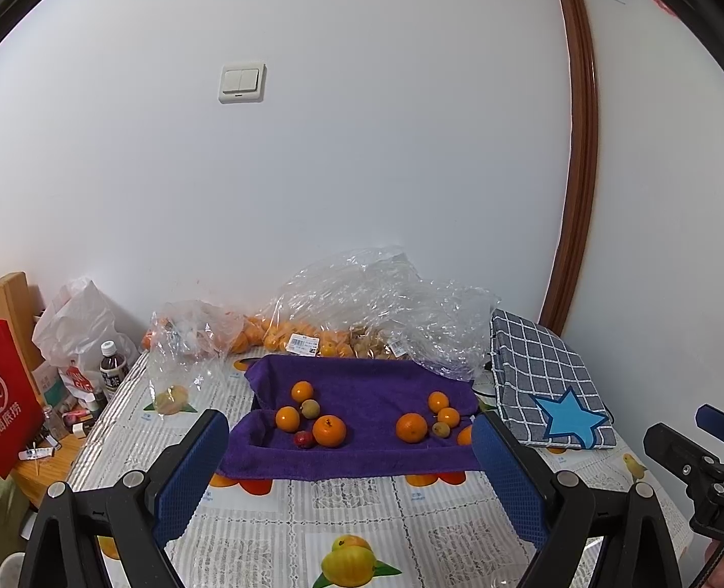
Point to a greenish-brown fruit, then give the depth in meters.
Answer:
(309, 408), 0.405 meters

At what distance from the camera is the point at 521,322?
0.622 m

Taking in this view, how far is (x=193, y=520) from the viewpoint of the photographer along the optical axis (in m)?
0.227

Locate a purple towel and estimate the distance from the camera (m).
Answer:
(361, 379), 0.510 m

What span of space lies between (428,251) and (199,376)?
0.514m

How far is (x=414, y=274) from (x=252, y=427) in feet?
1.444

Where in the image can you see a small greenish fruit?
(440, 428)

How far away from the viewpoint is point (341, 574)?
8.02 inches

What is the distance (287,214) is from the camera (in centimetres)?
59.4

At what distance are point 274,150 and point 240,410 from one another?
0.470m

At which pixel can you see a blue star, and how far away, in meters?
[571,420], 0.416 meters

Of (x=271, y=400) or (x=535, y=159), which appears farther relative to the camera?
(x=535, y=159)

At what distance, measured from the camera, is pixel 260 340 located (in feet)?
1.888

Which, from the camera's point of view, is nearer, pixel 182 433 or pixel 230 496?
pixel 230 496

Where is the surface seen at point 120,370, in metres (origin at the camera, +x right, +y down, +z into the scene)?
(-0.447, 0.130, 0.441)

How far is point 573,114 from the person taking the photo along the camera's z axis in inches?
22.95

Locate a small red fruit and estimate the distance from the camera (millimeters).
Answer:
(303, 438), 353 millimeters

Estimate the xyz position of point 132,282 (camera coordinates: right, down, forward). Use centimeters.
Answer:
(-51.9, -4.1, 57.4)

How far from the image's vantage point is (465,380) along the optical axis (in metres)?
0.487

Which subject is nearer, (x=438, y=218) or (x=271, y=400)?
(x=271, y=400)

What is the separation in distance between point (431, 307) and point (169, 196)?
56.8 centimetres

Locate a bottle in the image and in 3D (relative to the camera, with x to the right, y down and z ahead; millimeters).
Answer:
(111, 367), at (-462, 122, 430)

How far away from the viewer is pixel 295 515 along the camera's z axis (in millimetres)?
267
